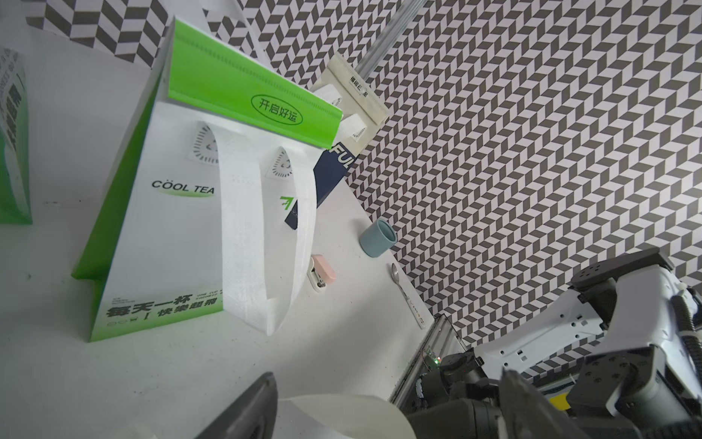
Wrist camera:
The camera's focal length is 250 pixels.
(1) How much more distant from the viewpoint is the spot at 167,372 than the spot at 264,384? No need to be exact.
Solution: approx. 18 centimeters
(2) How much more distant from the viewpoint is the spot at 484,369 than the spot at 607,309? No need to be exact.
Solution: approx. 8 centimeters
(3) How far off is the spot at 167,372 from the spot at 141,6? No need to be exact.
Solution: approx. 52 centimeters
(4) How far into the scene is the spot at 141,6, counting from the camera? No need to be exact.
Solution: approx. 46 centimeters
